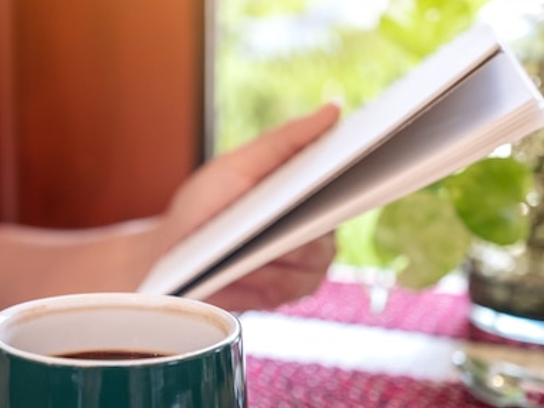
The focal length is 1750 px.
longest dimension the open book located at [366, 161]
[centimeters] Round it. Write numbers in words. eighteen centimetres
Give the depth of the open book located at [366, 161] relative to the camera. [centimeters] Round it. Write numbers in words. seventy-four centimetres
